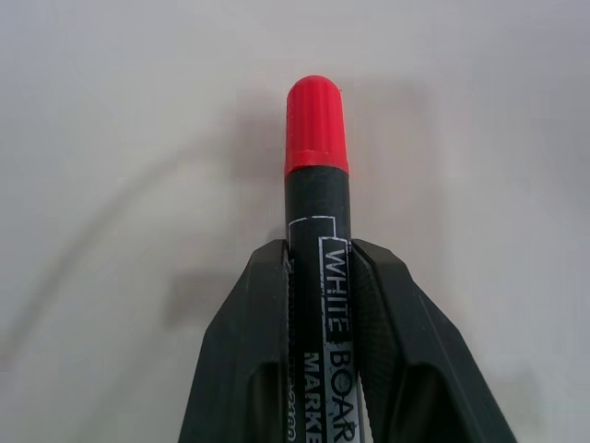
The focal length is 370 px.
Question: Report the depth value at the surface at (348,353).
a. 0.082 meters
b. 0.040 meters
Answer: a

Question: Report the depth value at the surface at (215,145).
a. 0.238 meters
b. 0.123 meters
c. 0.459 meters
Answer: b

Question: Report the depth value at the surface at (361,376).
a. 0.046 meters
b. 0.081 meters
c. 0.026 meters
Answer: b

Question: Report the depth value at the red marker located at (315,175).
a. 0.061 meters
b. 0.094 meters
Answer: b

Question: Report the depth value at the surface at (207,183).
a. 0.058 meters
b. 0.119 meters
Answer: b

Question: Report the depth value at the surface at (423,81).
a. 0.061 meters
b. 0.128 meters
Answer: b

